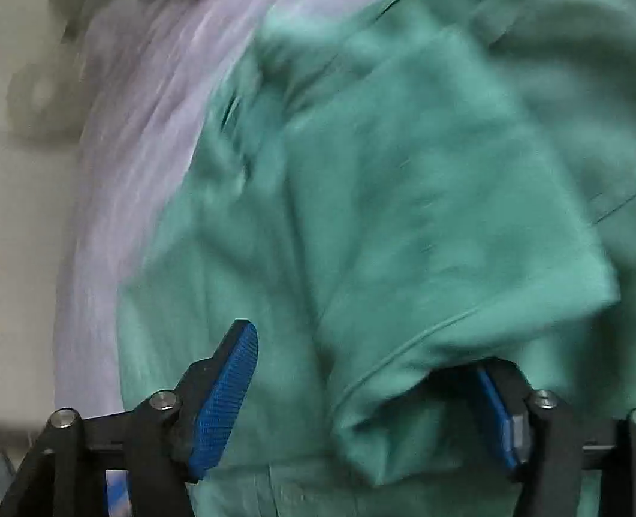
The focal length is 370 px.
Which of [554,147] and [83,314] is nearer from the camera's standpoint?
[554,147]

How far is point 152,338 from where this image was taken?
28.8 cm

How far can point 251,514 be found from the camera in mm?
188

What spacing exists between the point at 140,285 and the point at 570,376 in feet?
1.13

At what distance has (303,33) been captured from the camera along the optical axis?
0.578 feet

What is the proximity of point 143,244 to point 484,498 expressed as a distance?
35.9 centimetres

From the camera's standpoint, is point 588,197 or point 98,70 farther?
point 98,70

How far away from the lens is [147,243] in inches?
13.41

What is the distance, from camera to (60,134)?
1.67 meters

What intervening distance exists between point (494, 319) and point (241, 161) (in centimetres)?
18.2

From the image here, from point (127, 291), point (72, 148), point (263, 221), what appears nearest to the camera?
point (263, 221)

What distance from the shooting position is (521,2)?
10.1cm

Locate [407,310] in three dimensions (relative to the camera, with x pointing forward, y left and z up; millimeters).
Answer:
(90, -22, -13)

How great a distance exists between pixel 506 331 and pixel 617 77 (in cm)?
9.3

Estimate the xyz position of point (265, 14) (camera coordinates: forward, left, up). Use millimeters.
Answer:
(294, 56, 231)

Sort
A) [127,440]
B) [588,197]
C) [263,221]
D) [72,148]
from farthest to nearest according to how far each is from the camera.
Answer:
[72,148] → [263,221] → [588,197] → [127,440]

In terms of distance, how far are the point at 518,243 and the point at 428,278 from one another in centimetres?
2.5

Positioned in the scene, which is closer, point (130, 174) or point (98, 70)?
point (130, 174)

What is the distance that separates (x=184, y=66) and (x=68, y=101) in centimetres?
184.0

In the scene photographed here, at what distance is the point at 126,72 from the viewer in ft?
2.40

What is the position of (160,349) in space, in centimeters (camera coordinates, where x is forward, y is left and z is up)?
(27.5, 12.9, -7.6)

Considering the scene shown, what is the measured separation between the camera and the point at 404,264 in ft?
0.33

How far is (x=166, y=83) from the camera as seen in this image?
437 mm
